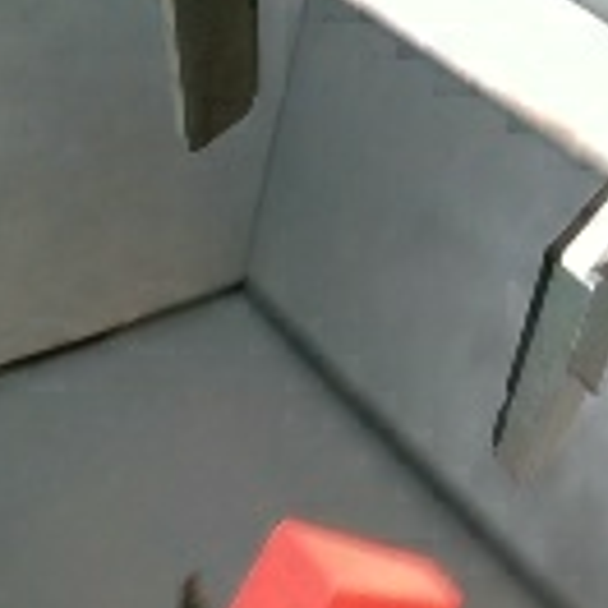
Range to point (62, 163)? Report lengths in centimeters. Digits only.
48.4
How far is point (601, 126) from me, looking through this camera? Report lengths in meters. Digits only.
0.581
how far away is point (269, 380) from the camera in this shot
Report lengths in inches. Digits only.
20.2
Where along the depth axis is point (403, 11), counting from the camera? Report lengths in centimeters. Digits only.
65.8
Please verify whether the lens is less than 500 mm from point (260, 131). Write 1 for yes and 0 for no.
0
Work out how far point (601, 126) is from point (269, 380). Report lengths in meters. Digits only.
0.306
